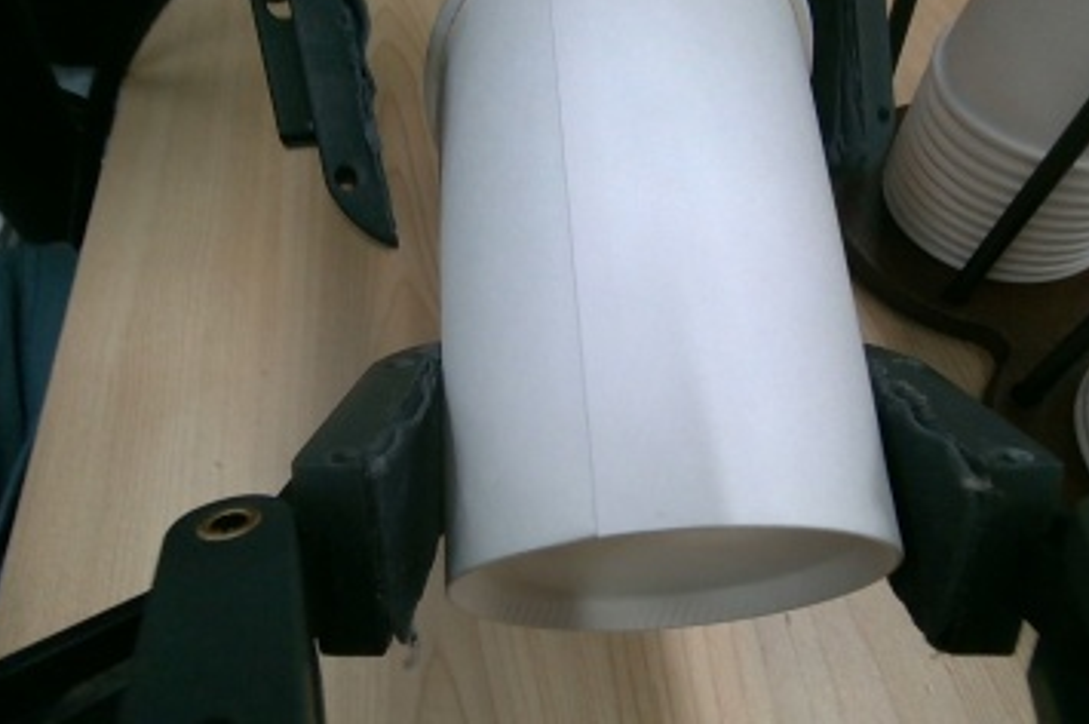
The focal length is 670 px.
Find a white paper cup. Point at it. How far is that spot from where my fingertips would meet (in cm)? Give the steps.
Where the fingertips would meet: at (640, 394), depth ≈ 11.2 cm
White paper cup: at (673, 501), depth ≈ 6.4 cm
Ahead = object depth − fingertip depth = 6.4 − 11.2 = -4.8 cm
Right of the fingertips ≈ -0.1 cm
Down from the fingertips ≈ 0.7 cm
Distance = √(ahead² + right² + down²) = √((-4.8)² + (-0.1)² + 0.7²) = 4.9 cm
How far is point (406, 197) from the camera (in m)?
0.264
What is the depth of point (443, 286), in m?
0.089
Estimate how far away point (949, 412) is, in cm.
7.5
